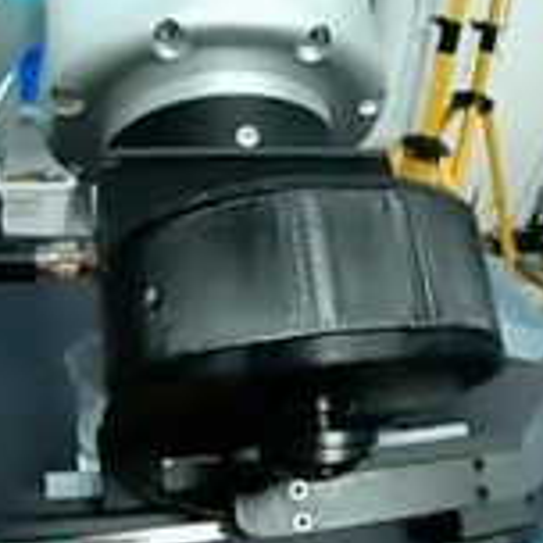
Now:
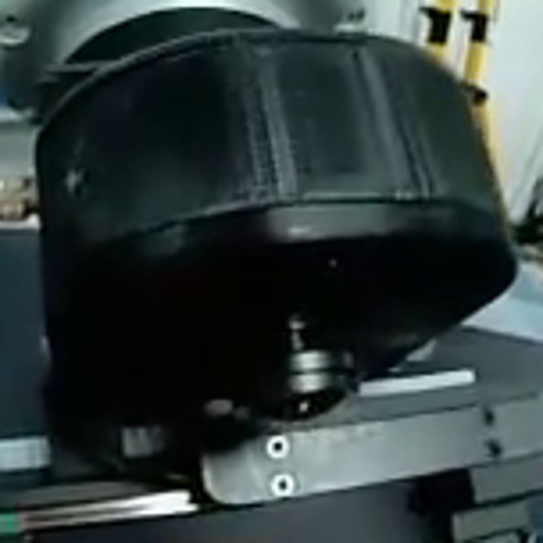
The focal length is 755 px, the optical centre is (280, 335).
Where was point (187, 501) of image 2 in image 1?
[218, 531]
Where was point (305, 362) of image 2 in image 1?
[330, 440]
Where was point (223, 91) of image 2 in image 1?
[276, 232]
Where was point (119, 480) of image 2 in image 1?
[161, 513]
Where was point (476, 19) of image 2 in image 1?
[486, 29]
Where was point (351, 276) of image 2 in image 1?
[371, 379]
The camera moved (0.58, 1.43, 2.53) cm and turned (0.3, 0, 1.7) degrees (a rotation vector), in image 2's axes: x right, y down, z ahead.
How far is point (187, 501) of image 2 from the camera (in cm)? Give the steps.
In image 1: (218, 531)
Lens distortion: small
Without the rotation = (218, 531) rotated by (-0.3, 0, -1.7) degrees = (224, 537)
Shift in x = 224 - 187 = 37 px
Pixels from centre = 224 - 280 = -56 px
Depth = (focal length * move right - pixels from centre * move ahead) / shift = (755 * 0.58 - (-56) * 2.53) / 37 = (437.9 - (-141.68)) / 37 = 579.58 / 37 = 15.7 cm
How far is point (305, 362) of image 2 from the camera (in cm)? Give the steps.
In image 1: (330, 440)
Lens distortion: small
Without the rotation = (330, 440) rotated by (-0.3, 0, -1.7) degrees = (333, 443)
Shift in y = 443 - 362 = 81 px
Pixels from centre = 443 - 335 = 108 px
Depth = (focal length * move down - pixels from centre * move ahead) / shift = (755 * 1.43 - 108 * 2.53) / 81 = (1079.65 - 273.24) / 81 = 806.41 / 81 = 10.0 cm
